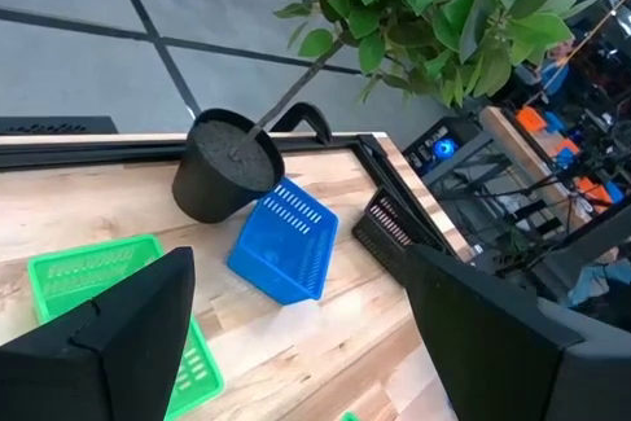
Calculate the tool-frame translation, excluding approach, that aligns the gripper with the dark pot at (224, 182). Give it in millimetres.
49mm left; 86mm down.

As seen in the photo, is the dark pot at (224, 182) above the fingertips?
Yes.

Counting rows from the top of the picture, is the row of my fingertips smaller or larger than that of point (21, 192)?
Larger.

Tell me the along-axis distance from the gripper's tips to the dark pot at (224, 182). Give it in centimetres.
32.3cm.

